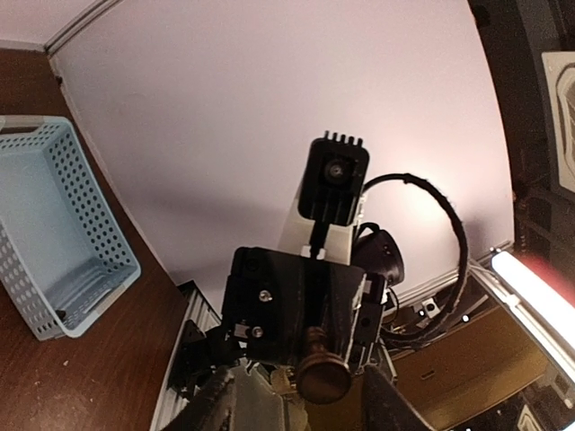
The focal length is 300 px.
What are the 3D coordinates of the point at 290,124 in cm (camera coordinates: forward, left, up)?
(62.8, 1.1, 21.6)

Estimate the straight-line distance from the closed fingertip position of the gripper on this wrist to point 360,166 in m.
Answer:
0.122

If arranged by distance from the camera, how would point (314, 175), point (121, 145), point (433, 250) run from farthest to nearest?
1. point (433, 250)
2. point (121, 145)
3. point (314, 175)

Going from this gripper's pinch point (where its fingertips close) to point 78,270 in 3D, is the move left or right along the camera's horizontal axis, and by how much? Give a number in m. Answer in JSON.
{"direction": "left", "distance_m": 0.355}

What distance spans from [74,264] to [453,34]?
0.917 metres

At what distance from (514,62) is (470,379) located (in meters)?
2.951

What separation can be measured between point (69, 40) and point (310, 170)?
74.2 cm

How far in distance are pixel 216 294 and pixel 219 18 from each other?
0.674 metres

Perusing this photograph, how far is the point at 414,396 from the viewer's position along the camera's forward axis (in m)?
2.476

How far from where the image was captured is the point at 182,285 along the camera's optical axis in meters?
0.761

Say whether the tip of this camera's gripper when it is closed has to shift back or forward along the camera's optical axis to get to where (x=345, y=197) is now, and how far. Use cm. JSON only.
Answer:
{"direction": "forward", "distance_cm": 8.3}

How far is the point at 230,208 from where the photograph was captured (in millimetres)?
691

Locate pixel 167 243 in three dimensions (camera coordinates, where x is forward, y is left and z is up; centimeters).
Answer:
(71.0, 32.0, -4.8)

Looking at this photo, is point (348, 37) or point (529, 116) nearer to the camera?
point (348, 37)

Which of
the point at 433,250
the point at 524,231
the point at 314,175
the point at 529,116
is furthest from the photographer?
the point at 524,231

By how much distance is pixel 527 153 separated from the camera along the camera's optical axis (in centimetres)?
215.5

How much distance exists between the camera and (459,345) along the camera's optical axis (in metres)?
2.613

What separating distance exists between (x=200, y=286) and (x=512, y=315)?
78.5cm

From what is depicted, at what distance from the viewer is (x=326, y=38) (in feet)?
1.832

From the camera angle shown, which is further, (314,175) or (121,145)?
(121,145)

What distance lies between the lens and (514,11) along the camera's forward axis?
1.620 metres

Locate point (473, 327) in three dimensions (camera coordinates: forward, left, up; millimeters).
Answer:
(2679, -1859, -1077)

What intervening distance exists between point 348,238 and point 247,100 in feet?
1.660

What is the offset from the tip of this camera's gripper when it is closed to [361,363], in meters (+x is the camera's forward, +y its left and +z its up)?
(0.078, -0.040, -0.033)

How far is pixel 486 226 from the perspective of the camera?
0.769 m

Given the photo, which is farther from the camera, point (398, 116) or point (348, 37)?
point (398, 116)

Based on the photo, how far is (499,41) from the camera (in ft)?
5.811
